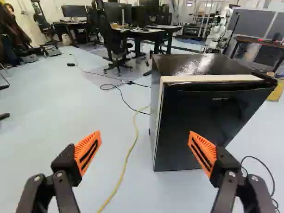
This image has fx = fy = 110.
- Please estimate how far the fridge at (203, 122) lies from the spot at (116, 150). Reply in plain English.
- A straight line from the fridge at (203, 122) to the spot at (116, 150) would be 82 cm long.
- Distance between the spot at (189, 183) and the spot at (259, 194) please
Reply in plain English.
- The distance from the spot at (189, 183) to the spot at (259, 194) is 93 cm.
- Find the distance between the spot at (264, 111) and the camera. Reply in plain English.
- The scene depth at the spot at (264, 111) is 148 cm.
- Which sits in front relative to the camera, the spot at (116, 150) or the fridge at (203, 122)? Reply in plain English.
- Weighing the spot at (116, 150) against the fridge at (203, 122) for camera distance, the nearer is the fridge at (203, 122).
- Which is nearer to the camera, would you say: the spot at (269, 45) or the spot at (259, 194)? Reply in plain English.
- Looking at the spot at (269, 45) and the spot at (259, 194), what sits nearer the lens is the spot at (259, 194).
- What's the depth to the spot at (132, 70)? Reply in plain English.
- From where the picture was taken, the spot at (132, 70) is about 262 cm away.
